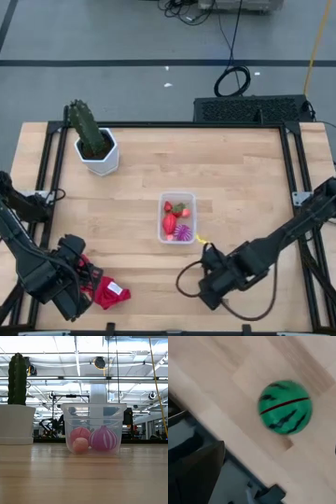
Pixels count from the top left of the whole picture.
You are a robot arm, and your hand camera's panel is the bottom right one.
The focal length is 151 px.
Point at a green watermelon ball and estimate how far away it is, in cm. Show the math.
Position in the image: (285, 406)
Endpoints: (257, 407), (312, 407)
Size in pixels = 312 - 257 = 55 px
Actual size ~ 5.7 cm
Distance = focal length * actual size / size in pixels = 151 * 5.7 / 55 = 15.6 cm
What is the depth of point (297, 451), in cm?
22.2
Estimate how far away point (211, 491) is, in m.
0.087
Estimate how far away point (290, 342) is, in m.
0.176
